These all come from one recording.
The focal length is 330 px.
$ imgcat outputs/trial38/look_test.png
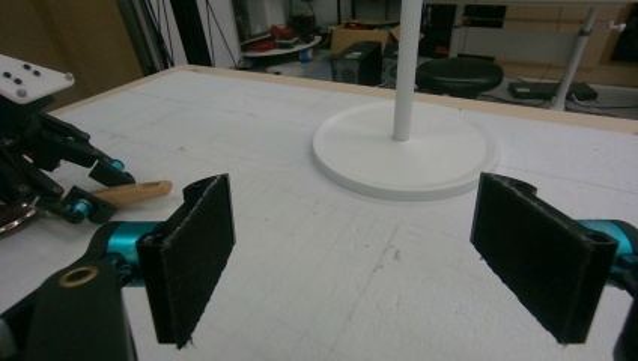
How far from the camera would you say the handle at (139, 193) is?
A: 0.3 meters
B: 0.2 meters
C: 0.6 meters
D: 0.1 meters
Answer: A
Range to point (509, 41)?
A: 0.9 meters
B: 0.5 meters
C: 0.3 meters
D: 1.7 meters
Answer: D
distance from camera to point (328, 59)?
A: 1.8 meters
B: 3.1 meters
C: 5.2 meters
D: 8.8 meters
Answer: B
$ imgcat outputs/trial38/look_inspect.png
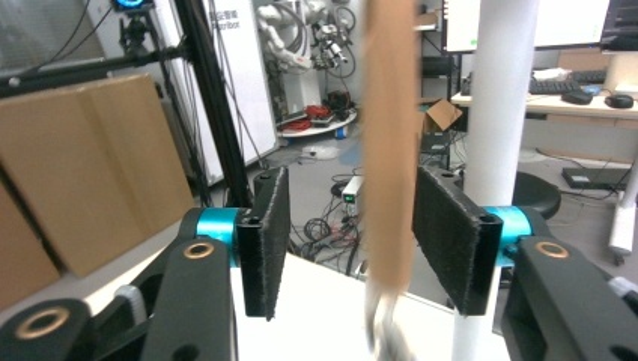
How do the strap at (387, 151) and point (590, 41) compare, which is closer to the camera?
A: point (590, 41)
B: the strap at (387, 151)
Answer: B
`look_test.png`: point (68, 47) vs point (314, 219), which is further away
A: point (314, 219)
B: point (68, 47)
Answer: B
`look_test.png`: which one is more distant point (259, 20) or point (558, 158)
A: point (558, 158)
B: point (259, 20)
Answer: B
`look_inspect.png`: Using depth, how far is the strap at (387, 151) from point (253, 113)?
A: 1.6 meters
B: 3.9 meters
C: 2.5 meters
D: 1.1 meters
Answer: C
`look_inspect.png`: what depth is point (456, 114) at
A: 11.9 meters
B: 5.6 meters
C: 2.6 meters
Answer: C
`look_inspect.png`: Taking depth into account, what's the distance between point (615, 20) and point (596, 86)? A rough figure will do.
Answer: 0.2 meters
